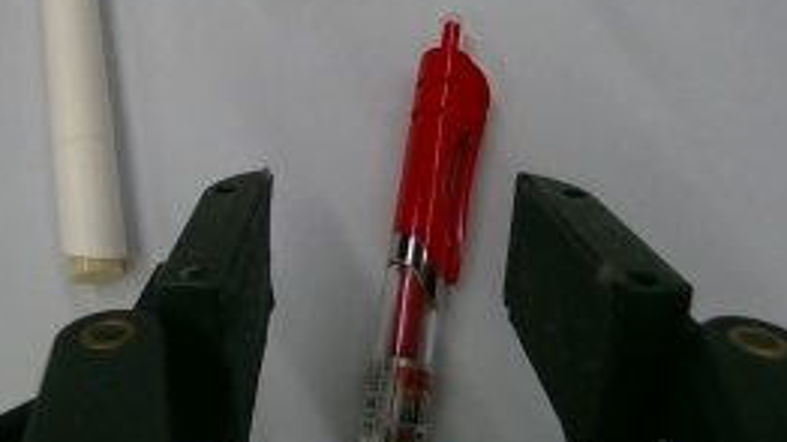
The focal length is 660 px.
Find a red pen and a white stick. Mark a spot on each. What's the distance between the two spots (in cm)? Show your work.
Red pen: at (452, 91), depth: about 13.9 cm
White stick: at (85, 169), depth: about 13.7 cm
Offset across the image: about 7.9 cm
Depth offset = 13.9 - 13.7 = 0.2 cm
Total distance = sqrt(offset across the image^2 + depth offset^2) = sqrt(7.9^2 + 0.2^2) = 7.9 cm
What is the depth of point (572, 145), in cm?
14.3
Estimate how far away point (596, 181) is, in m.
0.140
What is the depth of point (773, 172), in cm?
13.8
